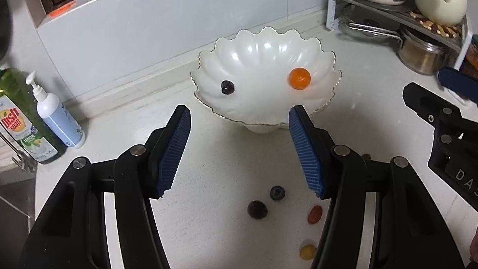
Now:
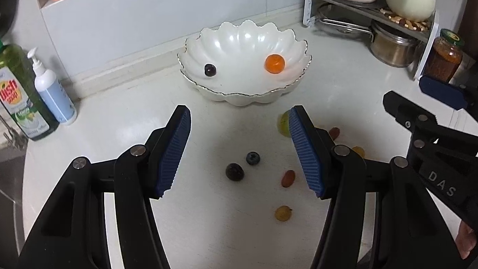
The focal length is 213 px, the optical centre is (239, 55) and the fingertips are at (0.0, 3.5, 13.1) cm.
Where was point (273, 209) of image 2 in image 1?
[298, 247]
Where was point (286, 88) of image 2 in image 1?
[316, 112]
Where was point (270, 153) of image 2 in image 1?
[296, 186]
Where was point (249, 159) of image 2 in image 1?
[273, 195]
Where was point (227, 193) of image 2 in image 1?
[249, 232]
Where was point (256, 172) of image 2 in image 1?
[281, 209]
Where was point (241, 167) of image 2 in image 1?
[265, 204]
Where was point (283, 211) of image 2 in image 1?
[309, 250]
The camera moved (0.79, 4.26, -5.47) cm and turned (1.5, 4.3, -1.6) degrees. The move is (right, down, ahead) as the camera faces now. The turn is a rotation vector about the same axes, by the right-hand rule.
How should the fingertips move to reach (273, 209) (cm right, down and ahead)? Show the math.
Match in image 1: (298, 247)
Lens distortion: too large to triangulate
Depth by eye ≈ 23.8 cm
Right of the camera ≈ 4.8 cm
Down from the camera ≈ 21.5 cm
From the fingertips = (right, down, depth) − fingertips = (4.8, 21.5, 23.8) − (0.0, 3.5, 13.1) = (4.8, 18.0, 10.7) cm
Between the fingers? no
